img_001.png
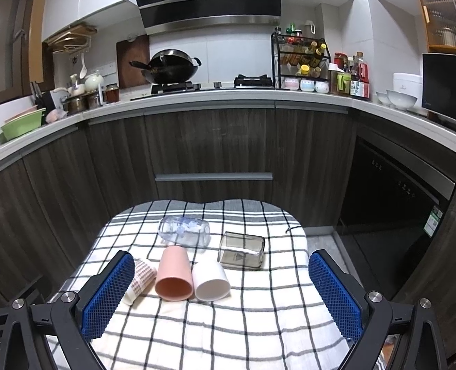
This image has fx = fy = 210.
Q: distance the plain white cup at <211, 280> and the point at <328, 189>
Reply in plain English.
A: About 88.4 centimeters, straight-line.
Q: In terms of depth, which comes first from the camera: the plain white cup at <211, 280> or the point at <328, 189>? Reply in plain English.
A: That's the plain white cup at <211, 280>.
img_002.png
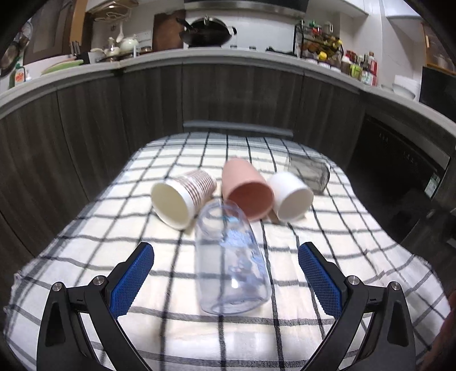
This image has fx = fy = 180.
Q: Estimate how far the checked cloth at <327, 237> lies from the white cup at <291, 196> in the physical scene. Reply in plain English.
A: The distance is about 9.9 centimeters.
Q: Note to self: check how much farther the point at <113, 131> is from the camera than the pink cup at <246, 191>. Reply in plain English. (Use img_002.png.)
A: By about 50.7 centimeters.
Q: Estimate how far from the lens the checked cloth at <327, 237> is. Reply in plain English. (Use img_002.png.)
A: Close to 24.4 centimeters.
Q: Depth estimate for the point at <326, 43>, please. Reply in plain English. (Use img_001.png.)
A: It's about 101.6 centimeters away.
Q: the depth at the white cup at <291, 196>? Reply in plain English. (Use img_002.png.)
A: About 24.0 centimeters from the camera.
